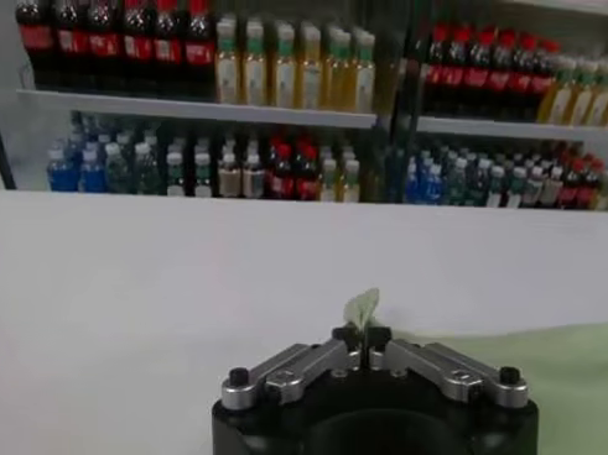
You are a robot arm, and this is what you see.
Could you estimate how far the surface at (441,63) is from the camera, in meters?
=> 1.12 m.
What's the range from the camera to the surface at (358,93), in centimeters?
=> 113 cm.
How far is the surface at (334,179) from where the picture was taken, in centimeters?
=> 124 cm.
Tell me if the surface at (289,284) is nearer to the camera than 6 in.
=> No.
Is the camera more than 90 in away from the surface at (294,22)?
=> No.
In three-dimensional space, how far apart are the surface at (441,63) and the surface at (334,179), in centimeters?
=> 44 cm.
